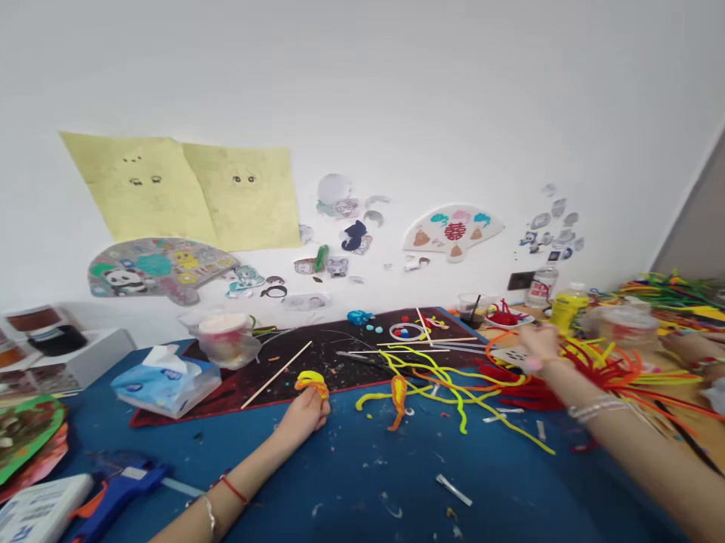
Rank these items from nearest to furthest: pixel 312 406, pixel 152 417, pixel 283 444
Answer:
pixel 283 444, pixel 312 406, pixel 152 417

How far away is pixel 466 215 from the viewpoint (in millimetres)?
723

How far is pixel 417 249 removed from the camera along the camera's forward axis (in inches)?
28.33

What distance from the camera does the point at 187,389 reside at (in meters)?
0.374

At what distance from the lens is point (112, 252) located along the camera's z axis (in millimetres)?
517

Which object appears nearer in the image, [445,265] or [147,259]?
[147,259]

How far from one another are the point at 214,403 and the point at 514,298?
38.80 inches

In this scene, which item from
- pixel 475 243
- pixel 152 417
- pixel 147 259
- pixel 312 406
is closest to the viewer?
pixel 312 406

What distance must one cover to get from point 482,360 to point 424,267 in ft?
1.188

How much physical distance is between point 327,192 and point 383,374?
557mm

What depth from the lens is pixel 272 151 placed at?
533 mm

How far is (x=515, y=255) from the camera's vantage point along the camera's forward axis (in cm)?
84.1

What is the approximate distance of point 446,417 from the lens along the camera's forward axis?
1.230ft

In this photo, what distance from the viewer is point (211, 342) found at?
18.00 inches

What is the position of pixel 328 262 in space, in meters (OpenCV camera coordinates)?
(-0.094, -0.034, 0.659)

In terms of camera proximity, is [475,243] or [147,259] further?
[475,243]

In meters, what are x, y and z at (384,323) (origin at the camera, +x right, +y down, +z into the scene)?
(0.062, 0.192, 0.670)

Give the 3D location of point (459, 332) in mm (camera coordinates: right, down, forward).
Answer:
(256, 214, 639)

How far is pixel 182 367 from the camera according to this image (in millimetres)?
379

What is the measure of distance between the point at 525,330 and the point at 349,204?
524 mm

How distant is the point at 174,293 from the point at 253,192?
0.395m

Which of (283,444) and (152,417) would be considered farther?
(152,417)

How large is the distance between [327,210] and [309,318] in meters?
0.413
